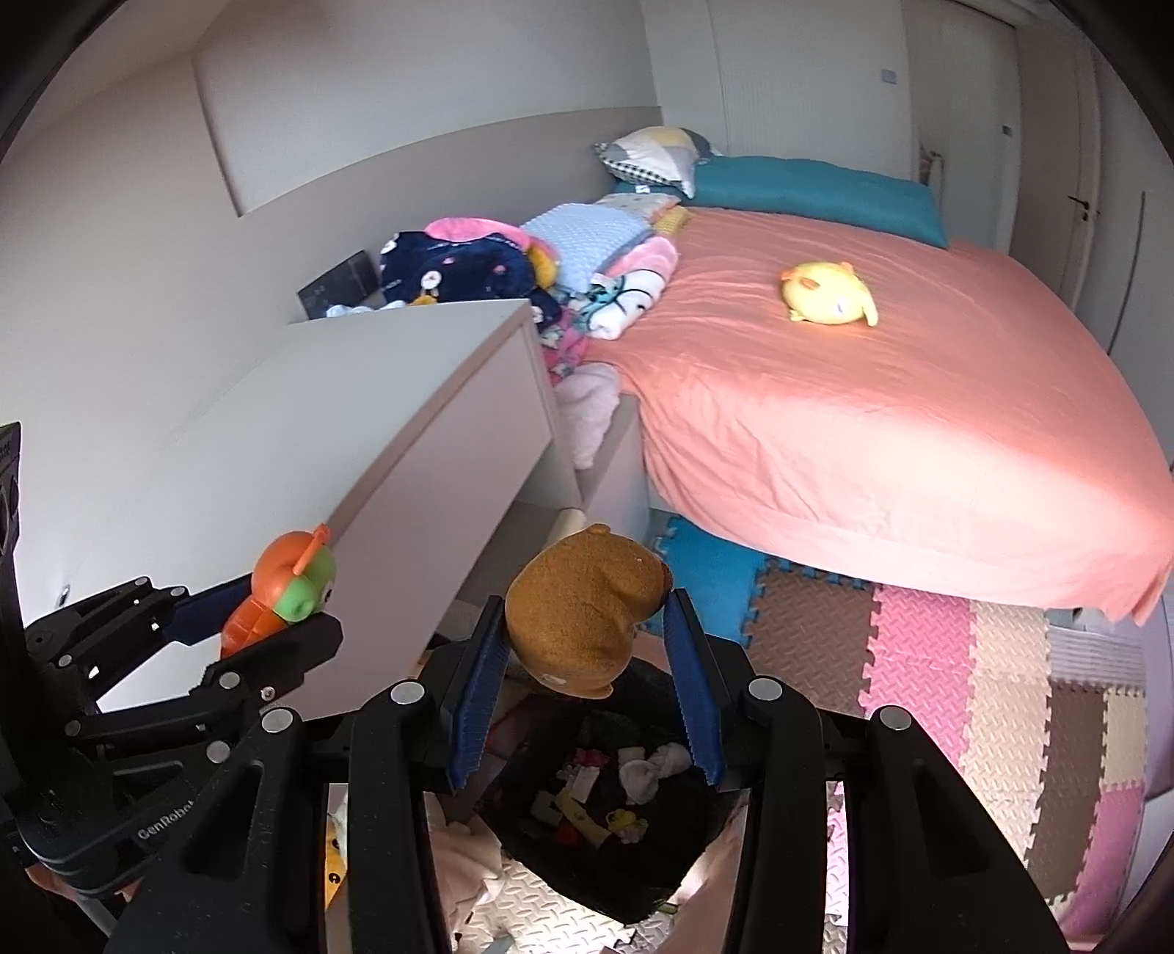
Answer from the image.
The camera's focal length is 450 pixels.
Prompt: Physically speaking, which is wider, the yellow toy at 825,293 or the brown plush? Answer in JSON.
Response: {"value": "yellow toy"}

Prompt: If someone slid the brown plush over to the yellow toy, would it travel up or down in the frame? Answer in JSON.
Response: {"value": "up"}

Prompt: Which side of the yellow toy is the brown plush on in the image, left or right? Answer in JSON.
Response: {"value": "left"}

Prompt: With respect to the teal pillow at 748,183, where is the yellow toy in depth from the camera: closer or farther? Answer in JSON.
Response: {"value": "closer"}

